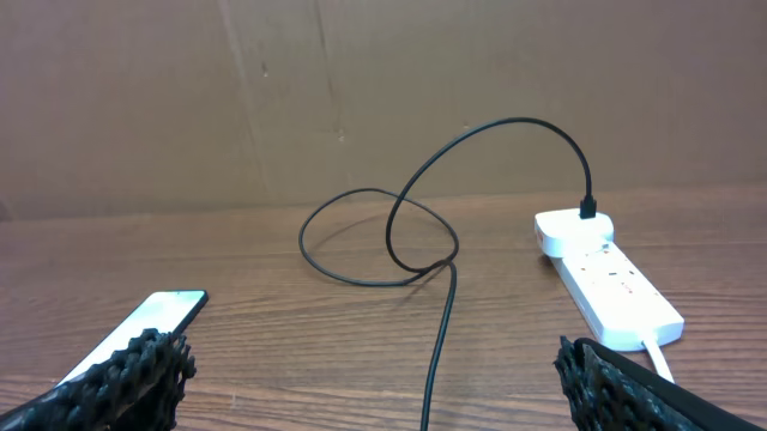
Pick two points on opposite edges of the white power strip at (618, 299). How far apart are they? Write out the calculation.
Real size ≈ 17.4 cm
Edges: (554, 212), (666, 364)
Apparent size = √((666 - 554)² + (364 - 212)²) = 189 px
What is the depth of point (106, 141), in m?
0.706
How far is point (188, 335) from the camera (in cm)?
39.6
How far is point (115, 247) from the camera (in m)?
0.616
